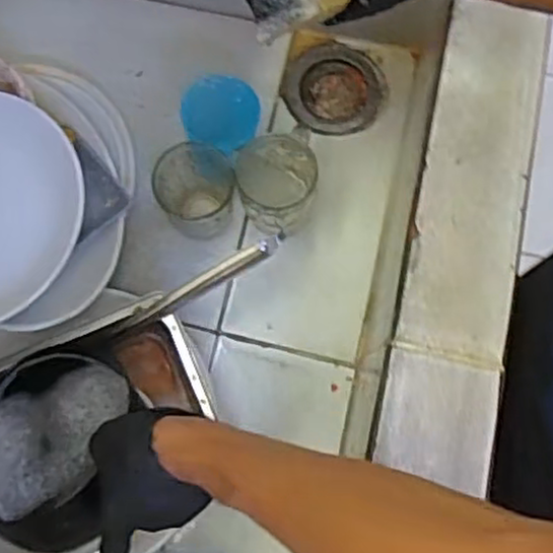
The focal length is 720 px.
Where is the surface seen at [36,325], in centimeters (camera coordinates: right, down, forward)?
(-23.1, 4.5, 68.6)

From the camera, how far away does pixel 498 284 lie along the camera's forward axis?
0.552 meters

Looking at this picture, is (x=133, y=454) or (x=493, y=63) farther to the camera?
(x=493, y=63)

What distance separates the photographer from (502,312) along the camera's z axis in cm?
54.8

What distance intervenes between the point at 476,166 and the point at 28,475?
1.527 ft

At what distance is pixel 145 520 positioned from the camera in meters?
0.542

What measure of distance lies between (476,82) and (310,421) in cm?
35.9

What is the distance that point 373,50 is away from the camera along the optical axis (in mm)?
819

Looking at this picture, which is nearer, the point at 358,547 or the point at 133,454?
the point at 358,547

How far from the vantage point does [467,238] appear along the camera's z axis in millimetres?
557

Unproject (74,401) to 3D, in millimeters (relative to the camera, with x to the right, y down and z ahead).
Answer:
(-184, 111, 660)

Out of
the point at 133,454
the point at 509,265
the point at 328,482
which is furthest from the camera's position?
the point at 509,265

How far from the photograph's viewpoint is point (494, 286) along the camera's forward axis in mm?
552

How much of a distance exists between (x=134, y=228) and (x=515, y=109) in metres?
0.398

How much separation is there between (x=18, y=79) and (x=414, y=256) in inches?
18.42

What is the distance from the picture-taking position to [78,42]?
79.1cm

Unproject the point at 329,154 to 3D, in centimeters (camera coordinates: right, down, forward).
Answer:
(5.8, -13.7, 79.0)

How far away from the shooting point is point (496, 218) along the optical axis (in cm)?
56.0

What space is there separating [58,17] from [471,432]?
1.990 ft

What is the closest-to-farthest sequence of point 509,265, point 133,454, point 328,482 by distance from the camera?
point 328,482, point 133,454, point 509,265

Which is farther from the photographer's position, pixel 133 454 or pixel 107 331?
pixel 107 331

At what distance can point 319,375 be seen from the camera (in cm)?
74.3

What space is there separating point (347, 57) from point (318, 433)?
16.66 inches
